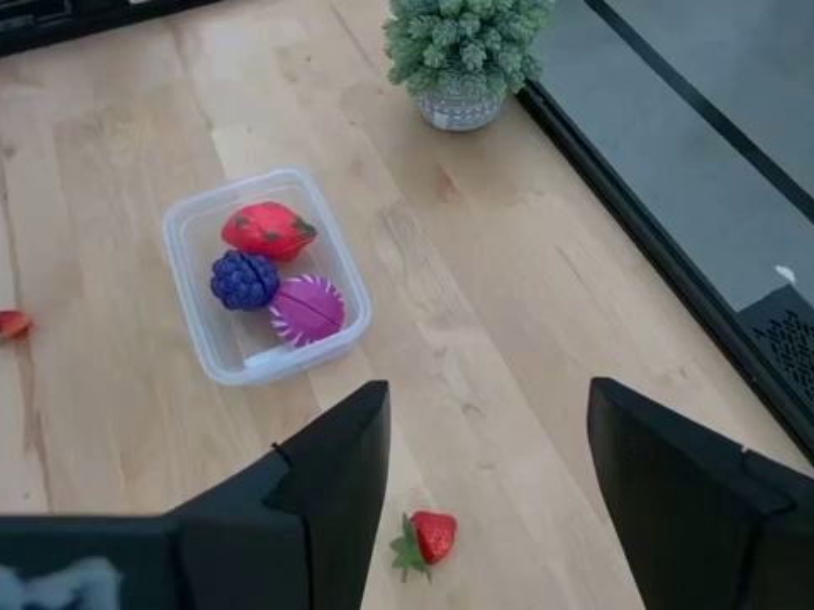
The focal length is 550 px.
remaining stroke from the jaw tips to the magenta ball: 10.8 in
L/R of the magenta ball w.r.t. gripper: left
